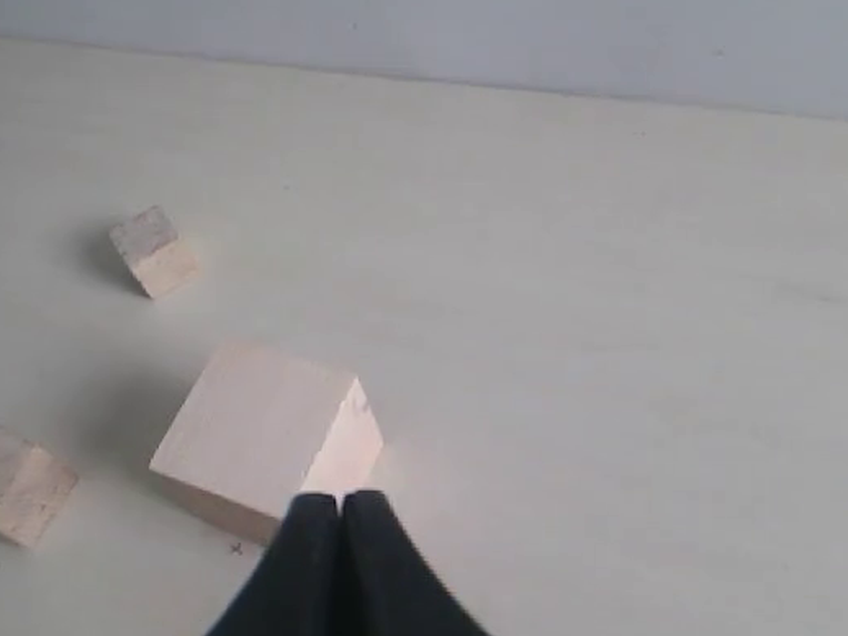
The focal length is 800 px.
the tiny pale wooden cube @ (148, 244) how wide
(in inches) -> Just about 1.5 inches.
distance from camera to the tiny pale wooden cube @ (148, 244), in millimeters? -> I'd say 537 millimeters.
